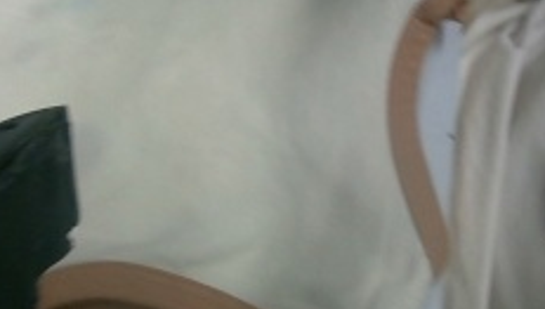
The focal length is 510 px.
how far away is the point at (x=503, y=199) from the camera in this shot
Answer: It's about 22.4cm away.
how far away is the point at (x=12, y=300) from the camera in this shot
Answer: It's about 7.4cm away.
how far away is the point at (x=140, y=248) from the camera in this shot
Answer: It's about 17.2cm away.
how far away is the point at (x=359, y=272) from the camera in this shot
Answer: It's about 17.6cm away.
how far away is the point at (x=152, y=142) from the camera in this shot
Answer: It's about 19.0cm away.
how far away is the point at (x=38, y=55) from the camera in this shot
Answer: It's about 20.2cm away.
